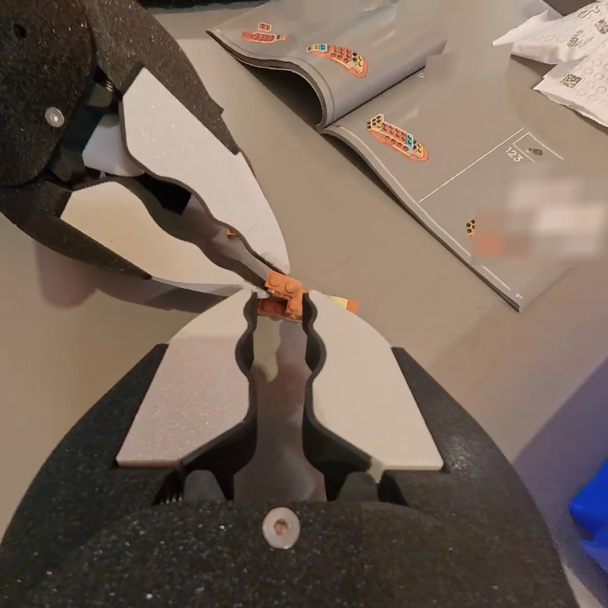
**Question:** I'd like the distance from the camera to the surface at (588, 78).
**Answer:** 270 millimetres

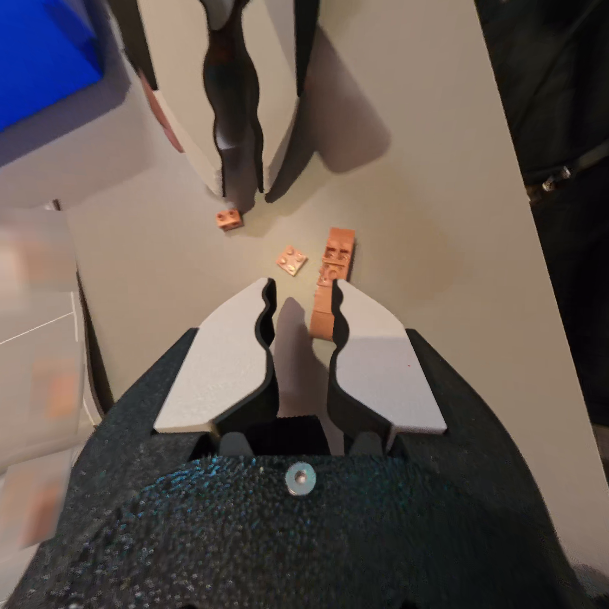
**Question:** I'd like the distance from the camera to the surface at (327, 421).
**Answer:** 165 millimetres

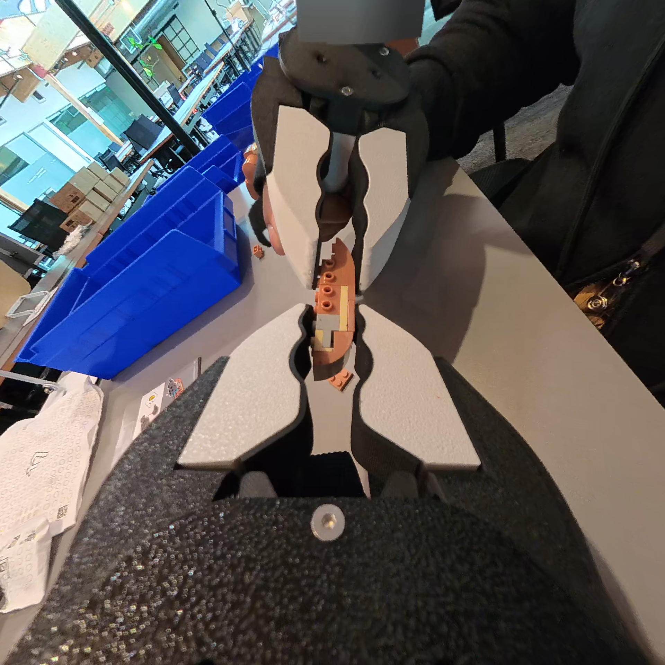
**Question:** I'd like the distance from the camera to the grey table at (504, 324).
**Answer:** 175 millimetres

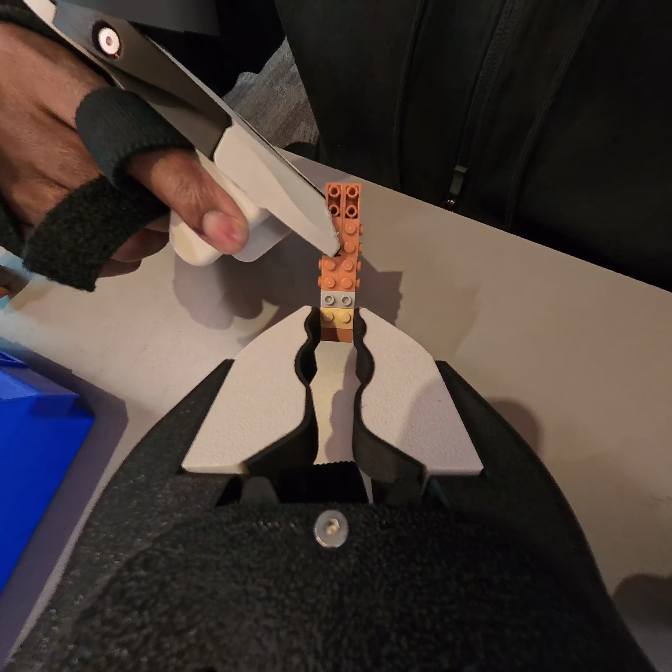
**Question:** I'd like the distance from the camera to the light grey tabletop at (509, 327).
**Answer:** 183 millimetres

